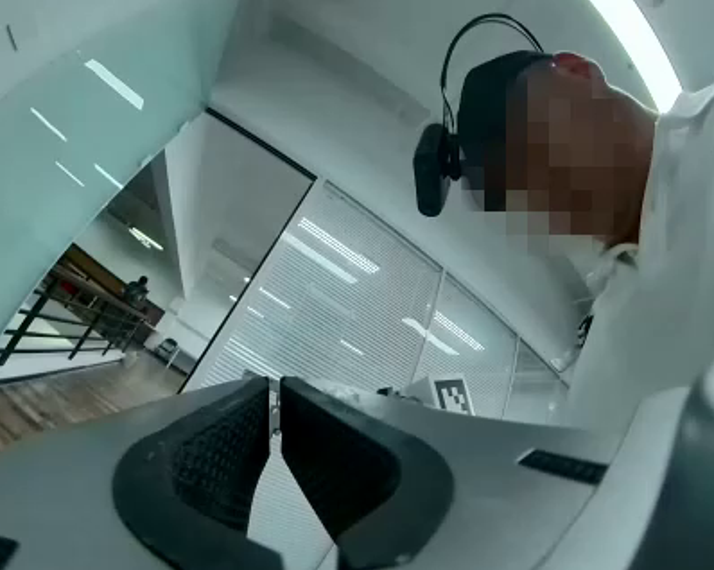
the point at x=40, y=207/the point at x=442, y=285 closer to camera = point at x=40, y=207
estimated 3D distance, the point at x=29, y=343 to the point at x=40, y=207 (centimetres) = 176
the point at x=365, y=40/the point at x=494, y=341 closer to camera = point at x=365, y=40
